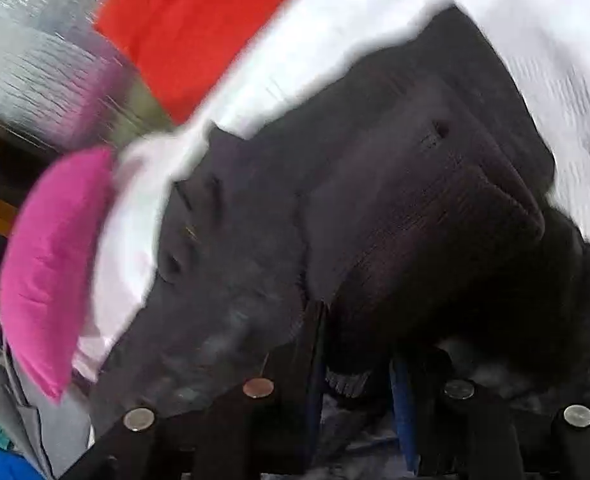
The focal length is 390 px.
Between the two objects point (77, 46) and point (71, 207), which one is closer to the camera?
point (71, 207)

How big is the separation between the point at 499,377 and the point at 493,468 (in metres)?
0.06

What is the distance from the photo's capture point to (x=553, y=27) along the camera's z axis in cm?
15.6

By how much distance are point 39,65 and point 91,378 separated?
70.6 cm

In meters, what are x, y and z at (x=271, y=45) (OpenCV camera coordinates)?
(-0.034, -0.236, 0.439)

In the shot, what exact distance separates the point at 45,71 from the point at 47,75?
0.01m

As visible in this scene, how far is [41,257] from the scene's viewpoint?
1.587ft

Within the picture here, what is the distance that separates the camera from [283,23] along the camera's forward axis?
44.2cm

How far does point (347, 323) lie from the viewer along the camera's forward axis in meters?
0.10

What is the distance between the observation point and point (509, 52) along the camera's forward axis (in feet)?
0.58

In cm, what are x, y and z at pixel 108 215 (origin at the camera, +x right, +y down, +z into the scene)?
(-29.0, -3.3, 56.1)

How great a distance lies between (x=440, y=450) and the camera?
2.51 inches

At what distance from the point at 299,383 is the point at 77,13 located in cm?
91.6

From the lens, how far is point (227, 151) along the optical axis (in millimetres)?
357

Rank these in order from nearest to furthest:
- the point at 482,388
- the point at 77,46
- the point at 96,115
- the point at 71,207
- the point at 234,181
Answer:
1. the point at 482,388
2. the point at 234,181
3. the point at 71,207
4. the point at 77,46
5. the point at 96,115

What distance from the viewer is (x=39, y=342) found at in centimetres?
49.3

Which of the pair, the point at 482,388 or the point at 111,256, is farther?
the point at 111,256

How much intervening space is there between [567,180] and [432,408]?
12.5cm

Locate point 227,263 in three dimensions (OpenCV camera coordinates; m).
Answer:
(-0.050, 0.017, 0.289)

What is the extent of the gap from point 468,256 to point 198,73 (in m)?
0.61

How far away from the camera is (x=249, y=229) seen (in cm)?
27.9

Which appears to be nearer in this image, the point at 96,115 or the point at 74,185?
the point at 74,185

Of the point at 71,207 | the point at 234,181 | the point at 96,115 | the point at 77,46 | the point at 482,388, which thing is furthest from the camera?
the point at 96,115
